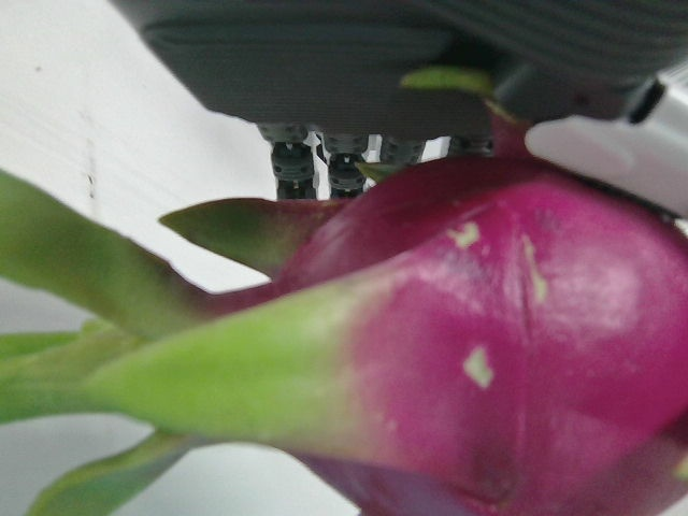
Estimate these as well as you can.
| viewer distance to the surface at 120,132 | 15.4 inches |
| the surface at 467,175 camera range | 3.5 inches |
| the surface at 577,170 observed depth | 3.2 inches |
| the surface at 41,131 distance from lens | 12.5 inches |
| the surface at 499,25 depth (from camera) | 2.5 inches |
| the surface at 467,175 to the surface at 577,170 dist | 0.7 inches |
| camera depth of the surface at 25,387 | 3.7 inches |
